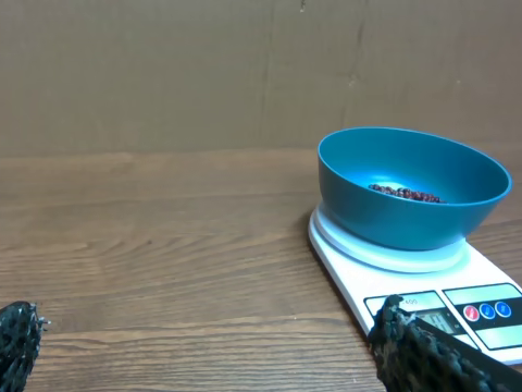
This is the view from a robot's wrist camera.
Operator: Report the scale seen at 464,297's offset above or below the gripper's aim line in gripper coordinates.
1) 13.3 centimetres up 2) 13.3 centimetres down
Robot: 2
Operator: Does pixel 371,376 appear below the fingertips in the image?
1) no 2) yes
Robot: 2
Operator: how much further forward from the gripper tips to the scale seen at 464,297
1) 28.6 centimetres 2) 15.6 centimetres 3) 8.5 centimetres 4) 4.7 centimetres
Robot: 2
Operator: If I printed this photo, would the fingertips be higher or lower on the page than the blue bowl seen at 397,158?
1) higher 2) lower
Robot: 2
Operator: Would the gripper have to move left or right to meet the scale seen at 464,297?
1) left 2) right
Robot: 2
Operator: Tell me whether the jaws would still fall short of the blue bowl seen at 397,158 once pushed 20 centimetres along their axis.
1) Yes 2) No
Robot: 1
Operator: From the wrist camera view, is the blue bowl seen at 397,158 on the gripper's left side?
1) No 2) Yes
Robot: 1
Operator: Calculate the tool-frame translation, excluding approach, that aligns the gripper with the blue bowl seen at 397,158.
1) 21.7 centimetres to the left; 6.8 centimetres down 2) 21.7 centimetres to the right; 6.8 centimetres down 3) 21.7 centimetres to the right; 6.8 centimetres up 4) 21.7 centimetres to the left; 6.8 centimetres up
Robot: 2
